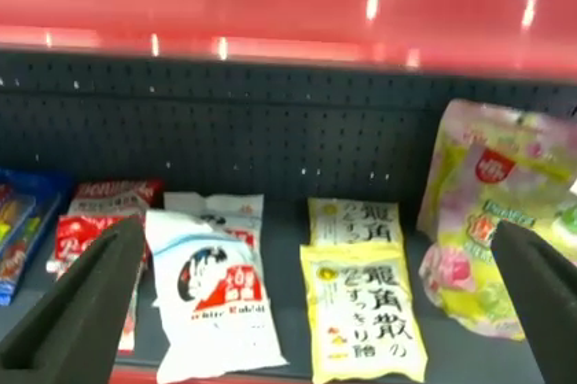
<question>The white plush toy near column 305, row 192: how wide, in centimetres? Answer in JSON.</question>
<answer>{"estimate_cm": null}</answer>
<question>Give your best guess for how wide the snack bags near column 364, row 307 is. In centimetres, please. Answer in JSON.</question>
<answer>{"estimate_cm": 12.3}</answer>
